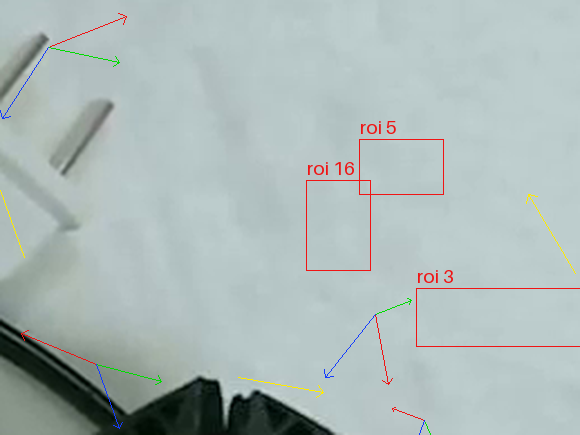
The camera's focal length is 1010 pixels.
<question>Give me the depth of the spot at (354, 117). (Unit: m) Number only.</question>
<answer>0.144</answer>
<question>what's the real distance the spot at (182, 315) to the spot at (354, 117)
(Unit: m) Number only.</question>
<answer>0.037</answer>
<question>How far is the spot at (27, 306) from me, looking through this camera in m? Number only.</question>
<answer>0.139</answer>
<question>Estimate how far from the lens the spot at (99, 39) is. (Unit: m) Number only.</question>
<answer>0.143</answer>
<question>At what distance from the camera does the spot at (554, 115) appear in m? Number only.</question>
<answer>0.146</answer>
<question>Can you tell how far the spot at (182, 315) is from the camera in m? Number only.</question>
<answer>0.140</answer>
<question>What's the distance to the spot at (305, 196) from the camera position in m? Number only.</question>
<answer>0.143</answer>
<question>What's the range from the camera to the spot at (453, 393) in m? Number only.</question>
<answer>0.142</answer>
